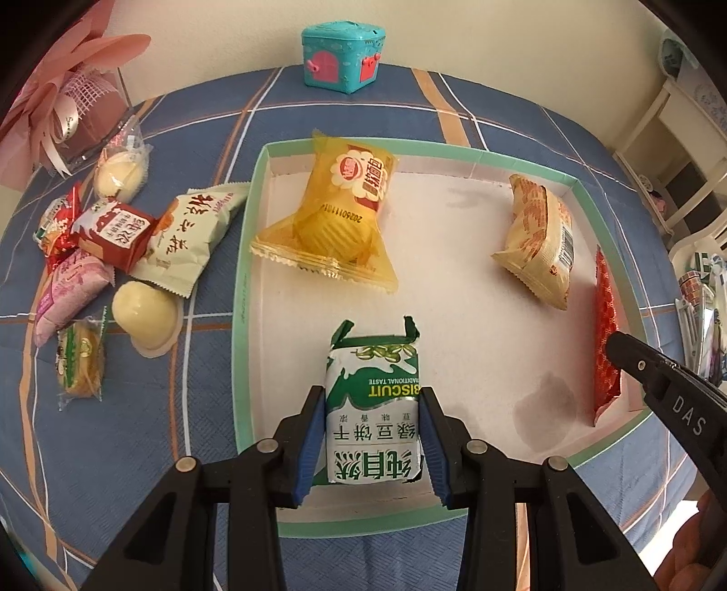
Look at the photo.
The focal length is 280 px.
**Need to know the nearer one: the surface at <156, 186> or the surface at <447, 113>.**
The nearer one is the surface at <156, 186>.

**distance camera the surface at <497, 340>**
I'd estimate 160 mm.

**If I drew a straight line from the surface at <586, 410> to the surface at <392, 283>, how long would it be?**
I'd say 171 mm.

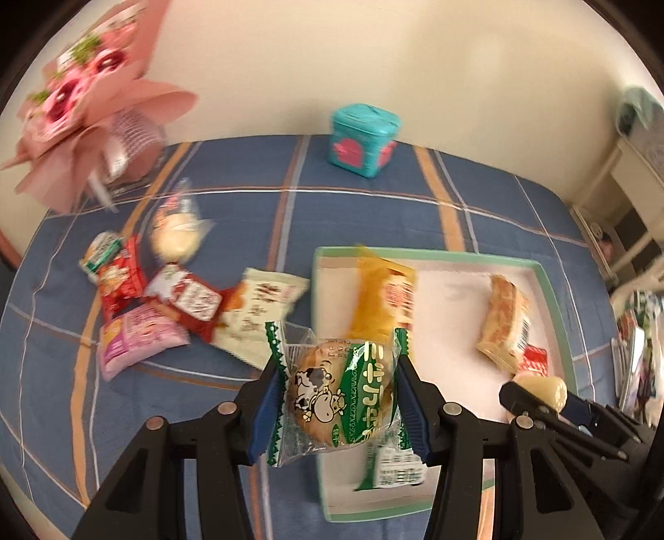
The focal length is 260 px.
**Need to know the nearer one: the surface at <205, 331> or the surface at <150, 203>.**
The nearer one is the surface at <205, 331>.

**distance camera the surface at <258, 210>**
I'd estimate 283 mm.

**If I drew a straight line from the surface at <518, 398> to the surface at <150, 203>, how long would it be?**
I'd say 467 mm.

